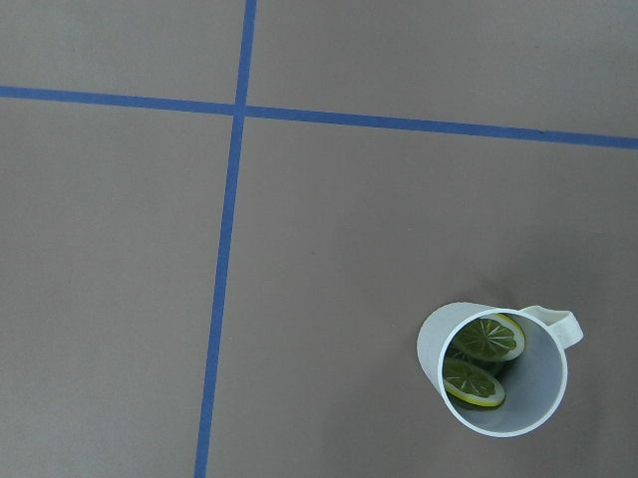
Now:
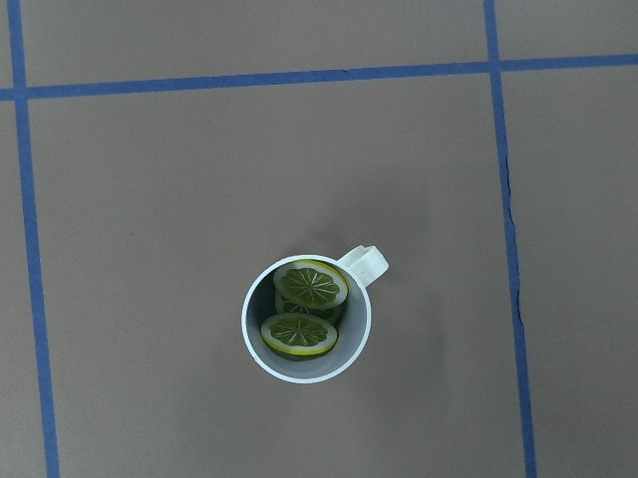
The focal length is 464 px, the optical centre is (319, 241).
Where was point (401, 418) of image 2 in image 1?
out of view
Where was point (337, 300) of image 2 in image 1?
[509, 355]
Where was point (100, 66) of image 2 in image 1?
[313, 96]
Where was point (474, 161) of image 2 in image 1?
out of view
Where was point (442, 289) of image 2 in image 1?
[607, 364]
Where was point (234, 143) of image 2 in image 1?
[423, 185]
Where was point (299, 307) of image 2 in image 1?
[462, 354]
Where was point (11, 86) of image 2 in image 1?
[233, 102]
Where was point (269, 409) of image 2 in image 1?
[413, 448]
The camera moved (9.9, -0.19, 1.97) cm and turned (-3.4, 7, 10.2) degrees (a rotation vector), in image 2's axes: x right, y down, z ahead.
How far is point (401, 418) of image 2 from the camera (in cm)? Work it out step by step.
In image 1: out of view, so can't triangulate
Estimated depth ≈ 39.7 cm
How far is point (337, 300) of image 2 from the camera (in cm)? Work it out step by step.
In image 1: (509, 355)
Lens distortion: small
Corrected for the turn = (509, 355) rotated by (3.4, -7, -10.2) degrees = (458, 294)
Disparity in x = 458 - 337 = 121 px
Pixels from centre = 458 - 319 = 139 px
Depth = (focal length * move right - pixels from centre * move ahead) / disparity = (464 * 9.9 - 139 * 1.97) / 121 = (4593.6 - 273.83) / 121 = 4319.77 / 121 = 35.7 cm
